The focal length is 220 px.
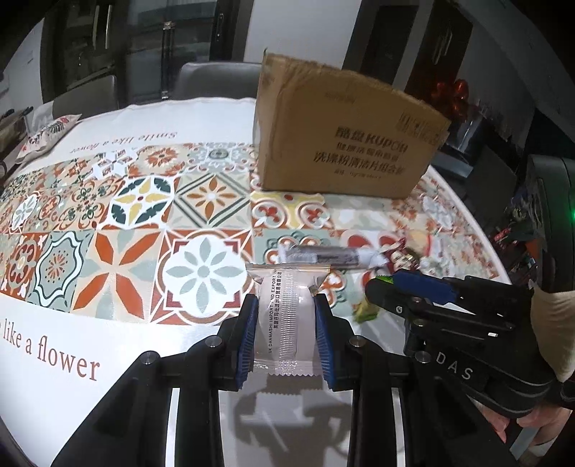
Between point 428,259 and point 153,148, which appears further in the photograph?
point 153,148

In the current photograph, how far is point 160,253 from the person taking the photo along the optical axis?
18.2 centimetres

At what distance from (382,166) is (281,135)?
0.446ft

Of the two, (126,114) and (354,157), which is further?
(126,114)

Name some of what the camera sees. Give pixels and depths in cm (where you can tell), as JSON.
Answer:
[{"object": "clear-wrapped white snack packet", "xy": [288, 309]}, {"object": "patterned tile cloth", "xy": [137, 201], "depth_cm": 21.6}, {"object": "printed bag", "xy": [47, 133]}]

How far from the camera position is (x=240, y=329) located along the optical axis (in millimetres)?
88

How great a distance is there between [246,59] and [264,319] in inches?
54.12

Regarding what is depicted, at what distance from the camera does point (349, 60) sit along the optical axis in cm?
249.5

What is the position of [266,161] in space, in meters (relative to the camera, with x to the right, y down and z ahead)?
(-0.020, -0.088, 0.223)

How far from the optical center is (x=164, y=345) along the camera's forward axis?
135mm

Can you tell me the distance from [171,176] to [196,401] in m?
0.274

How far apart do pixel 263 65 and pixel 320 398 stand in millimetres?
360

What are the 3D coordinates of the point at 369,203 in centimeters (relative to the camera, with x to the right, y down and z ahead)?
(11.7, -5.7, 28.7)

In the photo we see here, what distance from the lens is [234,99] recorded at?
0.498 meters

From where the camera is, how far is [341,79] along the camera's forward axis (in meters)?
0.155

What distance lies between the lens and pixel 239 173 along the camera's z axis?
0.904ft

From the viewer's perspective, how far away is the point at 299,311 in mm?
109

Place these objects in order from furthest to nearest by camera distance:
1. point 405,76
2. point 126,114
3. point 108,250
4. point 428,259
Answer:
point 405,76 → point 126,114 → point 428,259 → point 108,250
